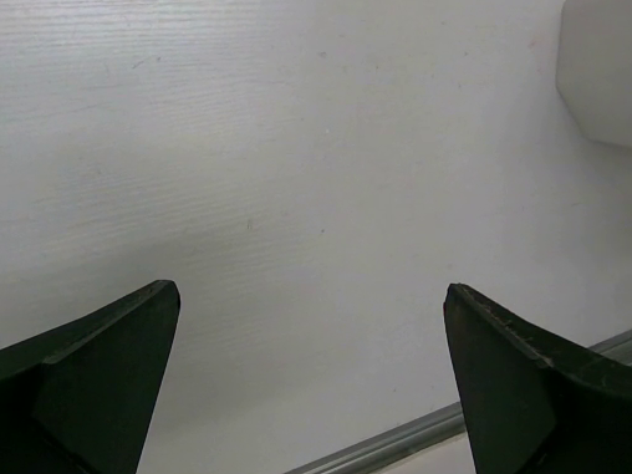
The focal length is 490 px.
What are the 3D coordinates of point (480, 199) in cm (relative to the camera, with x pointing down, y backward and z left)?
(-3.0, -39.4, -13.4)

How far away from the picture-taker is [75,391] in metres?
0.09

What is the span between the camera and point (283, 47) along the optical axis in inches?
12.10

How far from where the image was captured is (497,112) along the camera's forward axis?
0.38 meters

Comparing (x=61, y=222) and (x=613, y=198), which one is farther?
(x=613, y=198)

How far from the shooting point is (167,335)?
0.15m

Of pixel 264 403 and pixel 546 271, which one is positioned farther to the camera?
pixel 546 271

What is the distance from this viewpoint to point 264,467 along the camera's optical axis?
37.2 cm

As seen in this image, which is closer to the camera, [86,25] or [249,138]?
[86,25]

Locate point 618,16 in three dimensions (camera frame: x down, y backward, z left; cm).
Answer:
(-15.0, -32.5, -20.6)

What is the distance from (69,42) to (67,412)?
237 millimetres

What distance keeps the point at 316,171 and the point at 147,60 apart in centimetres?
12.4

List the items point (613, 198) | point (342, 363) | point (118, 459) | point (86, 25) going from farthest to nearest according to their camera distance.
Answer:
point (613, 198), point (342, 363), point (86, 25), point (118, 459)

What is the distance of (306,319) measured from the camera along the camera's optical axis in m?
0.36

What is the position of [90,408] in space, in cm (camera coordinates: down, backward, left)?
(3.5, -9.9, 4.6)

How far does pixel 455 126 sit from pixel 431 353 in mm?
188

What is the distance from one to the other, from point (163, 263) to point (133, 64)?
119 millimetres

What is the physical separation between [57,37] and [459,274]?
0.32 m

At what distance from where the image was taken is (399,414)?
0.41 meters

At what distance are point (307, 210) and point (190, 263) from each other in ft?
0.28

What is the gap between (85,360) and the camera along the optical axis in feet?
0.32

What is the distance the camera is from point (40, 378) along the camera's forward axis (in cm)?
8.3

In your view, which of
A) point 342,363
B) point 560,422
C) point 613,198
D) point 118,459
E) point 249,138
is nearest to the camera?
point 560,422
